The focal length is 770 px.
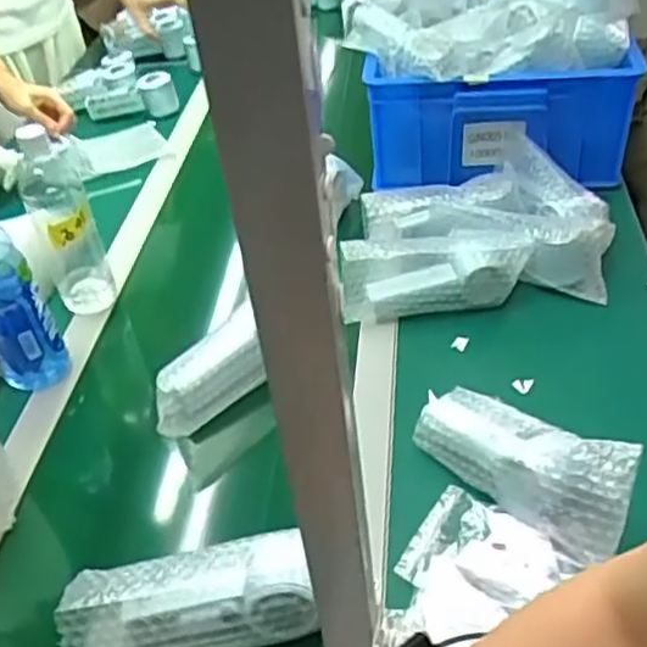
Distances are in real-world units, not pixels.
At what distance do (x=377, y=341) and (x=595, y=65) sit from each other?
0.424m

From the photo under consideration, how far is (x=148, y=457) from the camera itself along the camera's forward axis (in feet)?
3.557

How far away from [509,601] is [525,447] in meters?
0.123

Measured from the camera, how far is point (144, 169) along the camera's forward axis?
121.0 centimetres

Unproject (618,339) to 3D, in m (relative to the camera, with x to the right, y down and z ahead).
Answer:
(0.324, 0.018, 0.838)

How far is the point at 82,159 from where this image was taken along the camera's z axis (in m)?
1.170

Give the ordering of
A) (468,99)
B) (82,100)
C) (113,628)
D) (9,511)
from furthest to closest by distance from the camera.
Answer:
(82,100) > (468,99) > (9,511) > (113,628)

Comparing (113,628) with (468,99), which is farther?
(468,99)

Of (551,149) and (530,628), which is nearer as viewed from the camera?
(530,628)

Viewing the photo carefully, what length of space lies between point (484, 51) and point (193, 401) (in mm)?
569

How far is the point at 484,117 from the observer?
37.99 inches

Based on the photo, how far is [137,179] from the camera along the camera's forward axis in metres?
1.198

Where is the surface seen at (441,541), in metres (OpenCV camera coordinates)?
(0.096, 0.177, 0.612)

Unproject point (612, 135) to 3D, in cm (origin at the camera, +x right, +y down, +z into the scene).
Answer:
(35.4, -22.8, 95.0)

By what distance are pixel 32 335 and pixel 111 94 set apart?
683 mm

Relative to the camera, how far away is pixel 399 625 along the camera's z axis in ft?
1.865

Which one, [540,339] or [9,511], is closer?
[9,511]

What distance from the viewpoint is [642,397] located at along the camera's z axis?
2.724ft

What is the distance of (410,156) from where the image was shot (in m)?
1.088

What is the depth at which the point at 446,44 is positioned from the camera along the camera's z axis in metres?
0.923

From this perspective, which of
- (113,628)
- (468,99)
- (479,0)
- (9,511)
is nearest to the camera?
(113,628)

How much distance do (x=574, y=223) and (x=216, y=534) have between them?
20.36 inches

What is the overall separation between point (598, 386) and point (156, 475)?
0.627 metres
